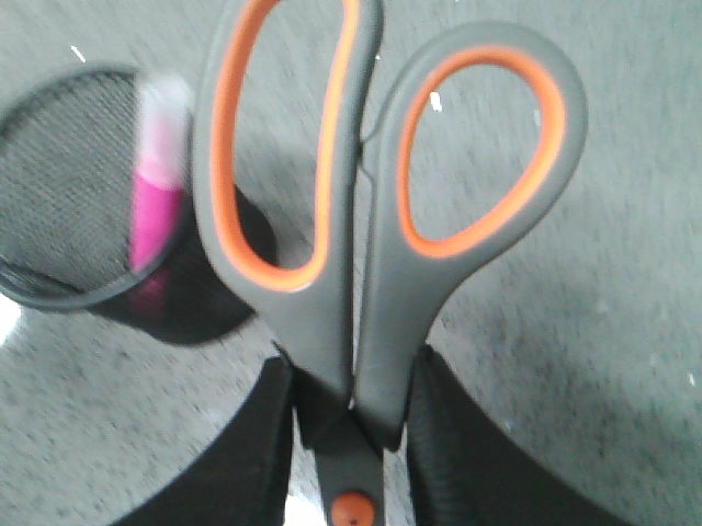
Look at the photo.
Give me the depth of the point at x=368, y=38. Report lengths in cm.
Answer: Approx. 10.5 centimeters
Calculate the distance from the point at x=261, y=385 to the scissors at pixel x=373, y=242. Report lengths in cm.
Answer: Approx. 3.6 centimeters
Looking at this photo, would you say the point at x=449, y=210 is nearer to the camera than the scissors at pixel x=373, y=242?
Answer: Nope
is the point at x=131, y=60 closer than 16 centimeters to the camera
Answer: Nope
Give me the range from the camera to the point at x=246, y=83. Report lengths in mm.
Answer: Approx. 293 millimeters
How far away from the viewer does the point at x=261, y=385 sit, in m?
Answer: Approx. 0.100 meters
